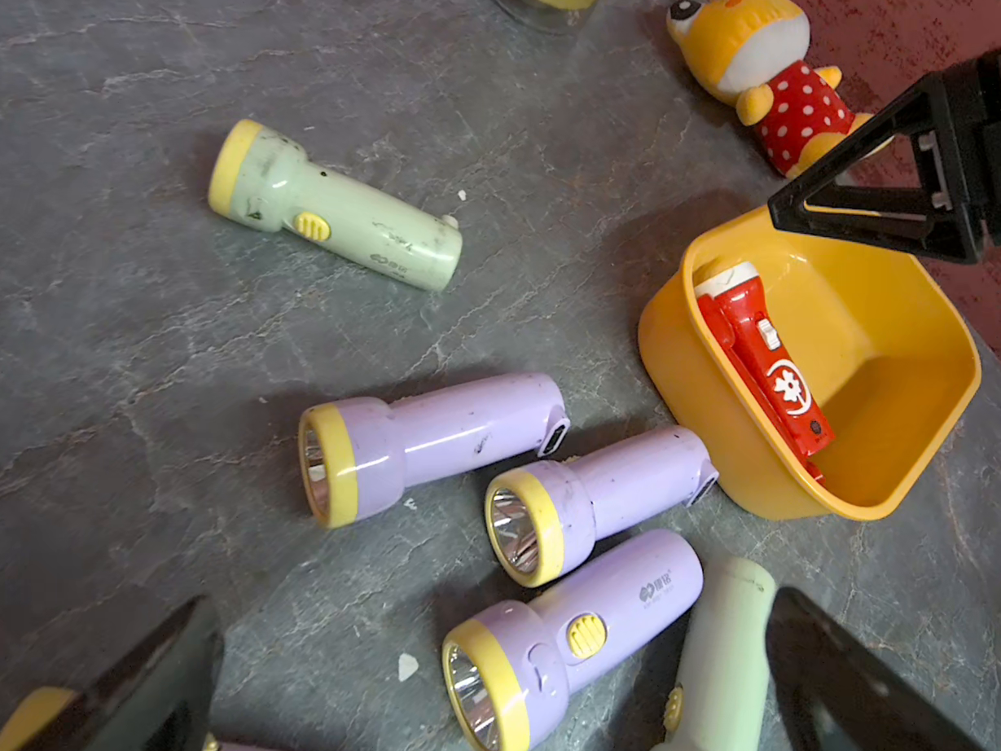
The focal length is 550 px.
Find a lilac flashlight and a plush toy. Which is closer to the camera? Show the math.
Lilac flashlight: at (524, 652), depth ≈ 19.9 cm
Plush toy: at (741, 38), depth ≈ 47.2 cm
Comparison: 19.9 < 47.2
Closer to the camera: lilac flashlight
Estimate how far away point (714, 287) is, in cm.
33.9
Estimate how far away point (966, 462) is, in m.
0.43
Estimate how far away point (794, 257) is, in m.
0.45
